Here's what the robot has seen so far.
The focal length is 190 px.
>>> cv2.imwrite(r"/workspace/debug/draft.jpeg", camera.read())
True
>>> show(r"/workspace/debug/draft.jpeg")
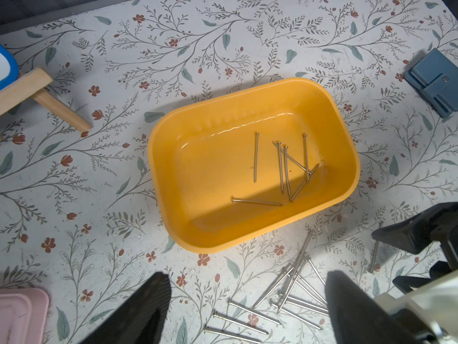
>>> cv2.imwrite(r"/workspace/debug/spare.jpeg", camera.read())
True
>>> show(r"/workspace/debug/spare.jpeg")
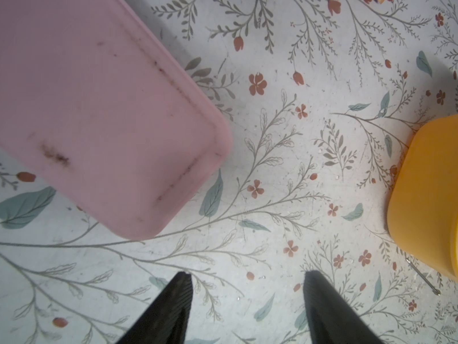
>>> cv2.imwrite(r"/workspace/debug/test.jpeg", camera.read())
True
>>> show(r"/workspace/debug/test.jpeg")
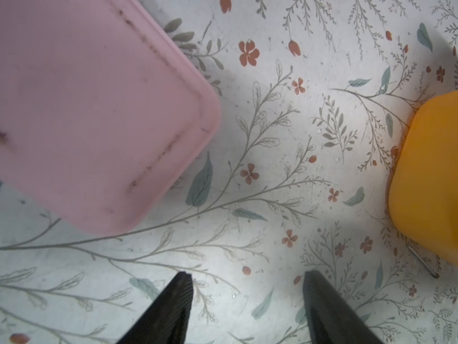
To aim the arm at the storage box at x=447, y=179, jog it 156 millimetres right and 16 millimetres up.
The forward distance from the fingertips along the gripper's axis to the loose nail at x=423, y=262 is 96 millimetres.
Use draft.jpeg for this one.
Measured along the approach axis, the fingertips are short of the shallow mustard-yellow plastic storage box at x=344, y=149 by 174 millimetres.
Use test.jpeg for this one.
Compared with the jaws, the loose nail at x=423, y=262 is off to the right.
